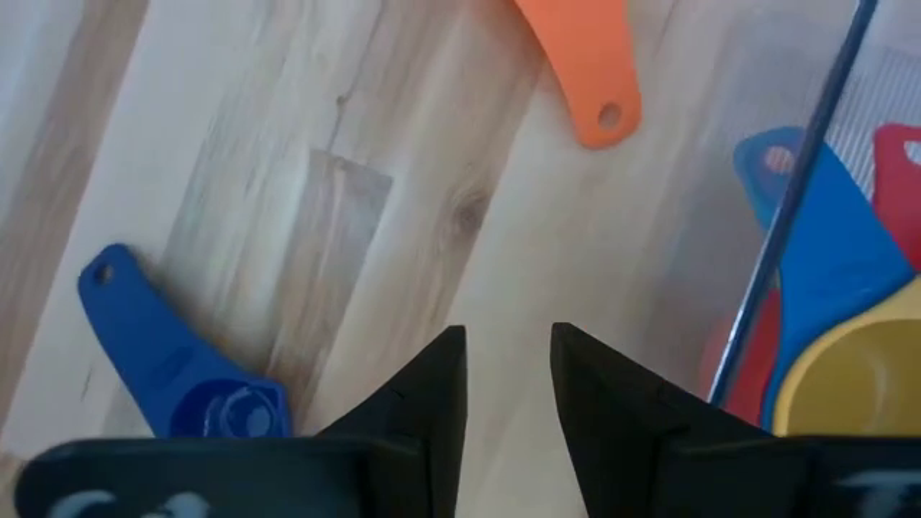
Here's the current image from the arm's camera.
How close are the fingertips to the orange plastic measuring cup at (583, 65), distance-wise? 13 cm from the fingertips.
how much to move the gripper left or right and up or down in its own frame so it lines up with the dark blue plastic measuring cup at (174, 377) It's 13 cm left and 5 cm down in the gripper's frame.
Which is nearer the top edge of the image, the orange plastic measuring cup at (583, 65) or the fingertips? The orange plastic measuring cup at (583, 65) is nearer the top of the image than the fingertips.
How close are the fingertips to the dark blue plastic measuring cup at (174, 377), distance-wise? 16 cm from the fingertips.
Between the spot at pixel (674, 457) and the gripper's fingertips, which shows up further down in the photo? In the photo, the spot at pixel (674, 457) appears further down.
